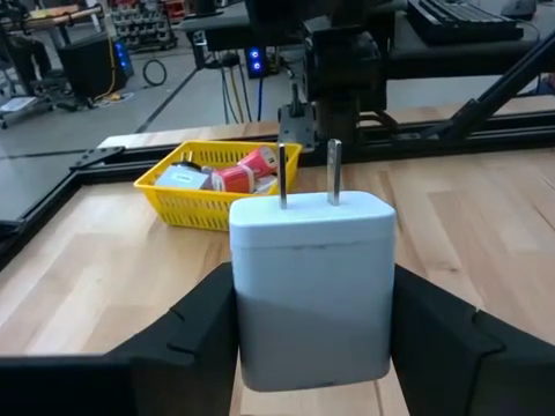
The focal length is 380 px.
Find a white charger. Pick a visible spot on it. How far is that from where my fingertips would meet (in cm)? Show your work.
Where the fingertips would meet: at (315, 276), depth ≈ 11.0 cm
White charger: at (312, 243), depth ≈ 8.1 cm
Forward = object depth - fingertip depth = 8.1 - 11.0 = -2.9 cm
Right of the fingertips ≈ -0.3 cm
Down from the fingertips ≈ -1.2 cm
Distance = √(forward² + right² + down²) = √((-2.9)² + (-0.3)² + (-1.2)²) = 3.2 cm
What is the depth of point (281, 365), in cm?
8.7
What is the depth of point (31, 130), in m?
3.62
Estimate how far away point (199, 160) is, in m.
0.47
